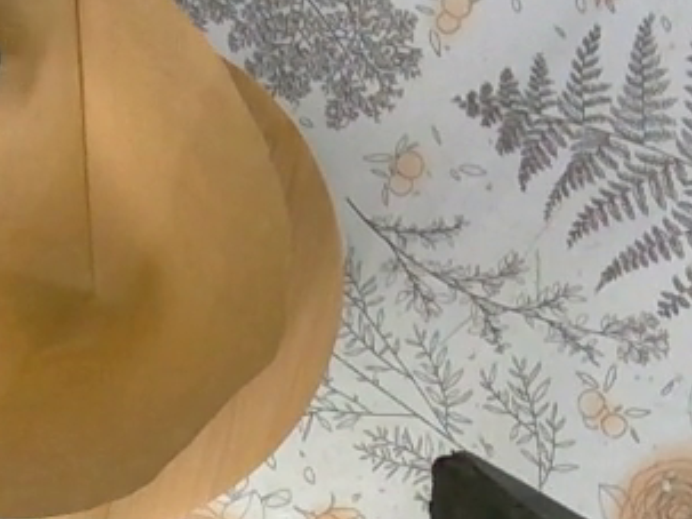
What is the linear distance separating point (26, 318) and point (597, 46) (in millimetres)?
242

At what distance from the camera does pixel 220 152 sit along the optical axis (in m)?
0.163

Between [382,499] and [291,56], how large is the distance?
166 millimetres

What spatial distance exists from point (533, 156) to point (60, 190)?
0.213 m

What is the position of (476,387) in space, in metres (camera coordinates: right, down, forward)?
(0.044, 0.046, 0.361)

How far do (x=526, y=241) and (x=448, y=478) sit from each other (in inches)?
9.07

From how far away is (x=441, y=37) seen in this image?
1.226 feet

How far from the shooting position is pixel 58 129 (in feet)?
0.608

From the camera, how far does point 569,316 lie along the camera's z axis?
0.362 metres

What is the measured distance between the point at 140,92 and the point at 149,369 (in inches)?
2.06

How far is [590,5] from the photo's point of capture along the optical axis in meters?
0.372

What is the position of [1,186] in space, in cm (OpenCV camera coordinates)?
(-6.9, -1.5, 19.1)

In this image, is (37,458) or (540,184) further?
(540,184)

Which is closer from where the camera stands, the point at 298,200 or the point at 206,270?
the point at 206,270

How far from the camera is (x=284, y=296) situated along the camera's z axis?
0.524 feet

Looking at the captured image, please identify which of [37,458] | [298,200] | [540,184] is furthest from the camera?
[540,184]

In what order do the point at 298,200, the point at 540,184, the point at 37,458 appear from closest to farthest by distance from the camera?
1. the point at 37,458
2. the point at 298,200
3. the point at 540,184

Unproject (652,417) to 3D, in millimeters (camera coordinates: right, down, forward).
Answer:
(103, 55, 357)

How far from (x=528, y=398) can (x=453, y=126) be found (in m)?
0.100

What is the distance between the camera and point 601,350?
36.0 centimetres

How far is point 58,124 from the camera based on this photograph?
185 millimetres

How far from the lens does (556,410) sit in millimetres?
359
